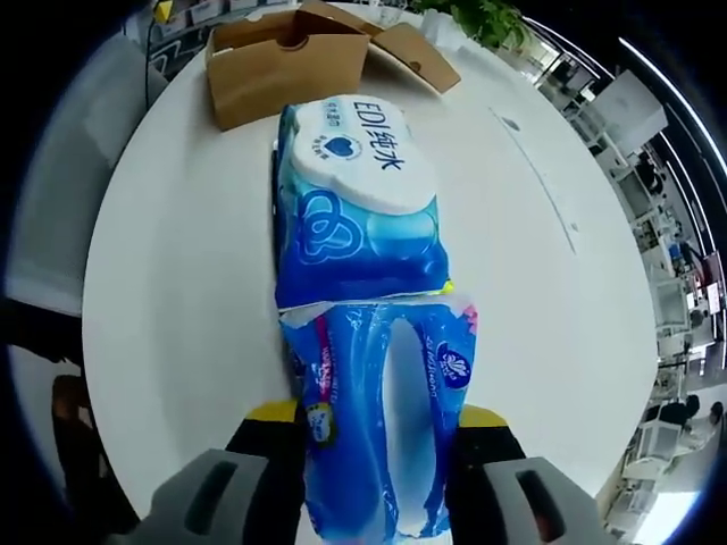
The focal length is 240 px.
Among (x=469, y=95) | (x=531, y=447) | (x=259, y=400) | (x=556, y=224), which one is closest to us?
(x=259, y=400)

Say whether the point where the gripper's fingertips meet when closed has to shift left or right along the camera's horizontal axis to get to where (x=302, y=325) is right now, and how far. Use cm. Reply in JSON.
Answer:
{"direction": "left", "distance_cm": 3.9}

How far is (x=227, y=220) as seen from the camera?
14.5 cm

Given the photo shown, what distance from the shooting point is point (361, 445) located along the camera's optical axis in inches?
2.65

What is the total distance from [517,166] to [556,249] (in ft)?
0.410

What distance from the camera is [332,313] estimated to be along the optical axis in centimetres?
8.4

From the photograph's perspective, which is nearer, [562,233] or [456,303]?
[456,303]

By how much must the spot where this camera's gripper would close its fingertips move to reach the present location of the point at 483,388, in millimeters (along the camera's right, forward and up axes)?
(70, 31, -18)

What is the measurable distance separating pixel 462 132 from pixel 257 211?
0.259 meters

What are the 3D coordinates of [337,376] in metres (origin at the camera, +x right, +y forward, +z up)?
(-0.013, 0.077, -0.028)

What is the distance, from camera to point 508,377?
167mm

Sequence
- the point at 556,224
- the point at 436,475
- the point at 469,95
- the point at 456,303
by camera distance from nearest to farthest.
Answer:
the point at 436,475 → the point at 456,303 → the point at 556,224 → the point at 469,95

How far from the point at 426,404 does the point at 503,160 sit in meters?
0.309

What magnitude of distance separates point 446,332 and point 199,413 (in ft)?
0.508

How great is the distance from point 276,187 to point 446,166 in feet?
0.534

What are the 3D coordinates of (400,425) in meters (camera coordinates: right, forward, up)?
(0.009, 0.073, -0.046)

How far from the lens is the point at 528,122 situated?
13.34 inches

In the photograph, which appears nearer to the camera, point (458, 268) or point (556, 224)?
point (458, 268)

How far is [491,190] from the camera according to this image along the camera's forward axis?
219 millimetres

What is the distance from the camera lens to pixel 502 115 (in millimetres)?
302

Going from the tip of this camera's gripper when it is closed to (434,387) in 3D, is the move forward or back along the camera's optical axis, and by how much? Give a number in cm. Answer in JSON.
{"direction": "back", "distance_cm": 4.9}

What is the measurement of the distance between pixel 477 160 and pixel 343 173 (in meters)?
0.211

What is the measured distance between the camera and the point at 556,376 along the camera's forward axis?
0.181 metres

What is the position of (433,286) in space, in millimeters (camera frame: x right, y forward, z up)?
(31, 125, 3)

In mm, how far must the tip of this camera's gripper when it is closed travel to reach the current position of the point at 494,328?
100

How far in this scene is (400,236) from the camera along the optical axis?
0.347 ft

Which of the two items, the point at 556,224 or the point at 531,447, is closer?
the point at 531,447
